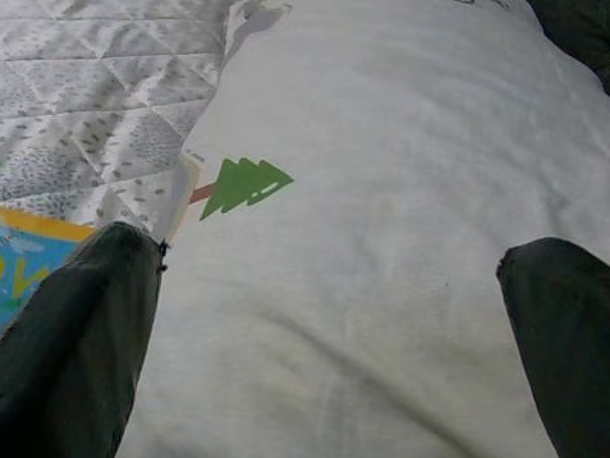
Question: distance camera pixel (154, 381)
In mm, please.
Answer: roughly 194 millimeters

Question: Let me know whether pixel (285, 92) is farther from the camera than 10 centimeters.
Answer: yep

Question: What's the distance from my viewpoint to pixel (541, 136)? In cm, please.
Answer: roughly 24.4 centimeters

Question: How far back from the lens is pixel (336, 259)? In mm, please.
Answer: roughly 197 millimeters

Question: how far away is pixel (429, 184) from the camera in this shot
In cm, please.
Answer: roughly 21.6 centimeters

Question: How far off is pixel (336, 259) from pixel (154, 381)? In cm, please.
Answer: roughly 8.2 centimeters

